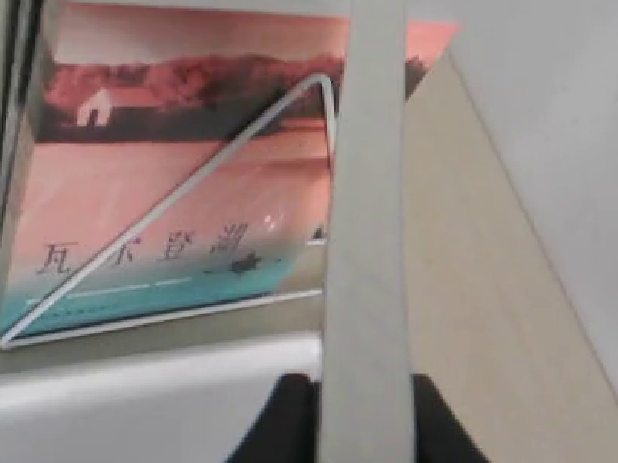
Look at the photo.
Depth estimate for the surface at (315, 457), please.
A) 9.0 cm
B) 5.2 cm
A)
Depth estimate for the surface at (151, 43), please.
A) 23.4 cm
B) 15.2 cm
A)
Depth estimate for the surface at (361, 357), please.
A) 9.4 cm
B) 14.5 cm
A)
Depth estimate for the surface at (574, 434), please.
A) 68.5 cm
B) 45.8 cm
B)
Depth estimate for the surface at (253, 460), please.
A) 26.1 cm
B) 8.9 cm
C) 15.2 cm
B)
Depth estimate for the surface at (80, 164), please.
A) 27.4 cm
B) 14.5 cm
A)
